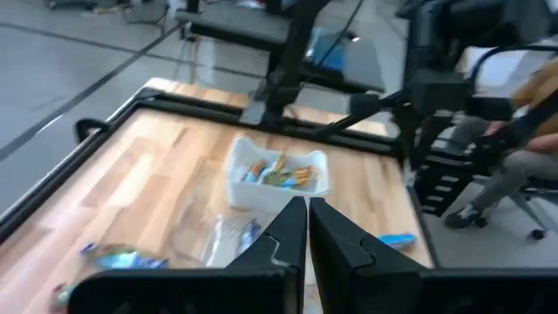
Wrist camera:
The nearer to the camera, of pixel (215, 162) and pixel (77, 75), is pixel (215, 162).
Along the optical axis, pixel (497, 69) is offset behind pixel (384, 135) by two hundred sixty-two centimetres.
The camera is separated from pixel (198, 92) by eighty-six centimetres.
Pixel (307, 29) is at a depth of fifty-eight centimetres.
